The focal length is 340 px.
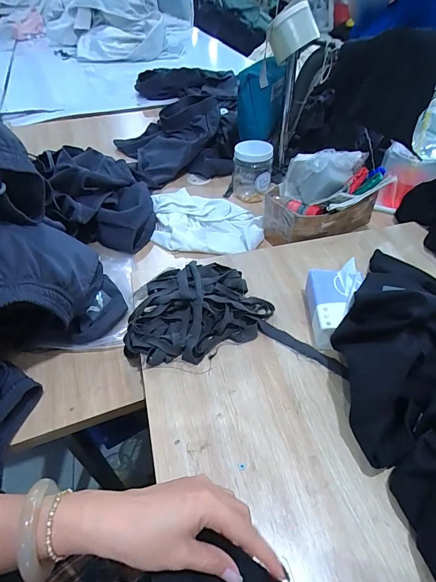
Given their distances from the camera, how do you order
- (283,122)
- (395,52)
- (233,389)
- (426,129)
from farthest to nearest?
1. (283,122)
2. (426,129)
3. (395,52)
4. (233,389)

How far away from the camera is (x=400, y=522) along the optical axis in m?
0.365

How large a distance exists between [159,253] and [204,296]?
0.867ft

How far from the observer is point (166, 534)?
264mm

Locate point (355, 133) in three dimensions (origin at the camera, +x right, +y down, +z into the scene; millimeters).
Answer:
(350, -399, 877)

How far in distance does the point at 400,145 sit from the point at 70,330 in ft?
2.578

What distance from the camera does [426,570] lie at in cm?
33.5

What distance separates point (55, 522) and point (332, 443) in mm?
308

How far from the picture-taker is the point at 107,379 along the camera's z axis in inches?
20.68

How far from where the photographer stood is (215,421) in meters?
0.439

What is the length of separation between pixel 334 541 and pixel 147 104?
59.07 inches

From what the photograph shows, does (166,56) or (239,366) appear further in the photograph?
(166,56)

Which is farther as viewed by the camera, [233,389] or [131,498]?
[233,389]

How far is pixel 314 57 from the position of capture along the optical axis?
769 millimetres

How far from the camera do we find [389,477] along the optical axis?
39.5 centimetres

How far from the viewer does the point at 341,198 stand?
0.652 m

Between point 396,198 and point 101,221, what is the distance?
0.676 m

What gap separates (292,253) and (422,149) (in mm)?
387

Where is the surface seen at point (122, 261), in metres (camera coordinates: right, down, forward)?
(-0.195, -0.061, 0.707)

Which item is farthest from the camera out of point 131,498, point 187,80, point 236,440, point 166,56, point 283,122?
point 166,56

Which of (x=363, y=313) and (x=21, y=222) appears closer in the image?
(x=363, y=313)

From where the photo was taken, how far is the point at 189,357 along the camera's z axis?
0.496 metres

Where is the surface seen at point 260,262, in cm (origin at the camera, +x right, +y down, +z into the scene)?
(7.9, -5.3, 64.0)
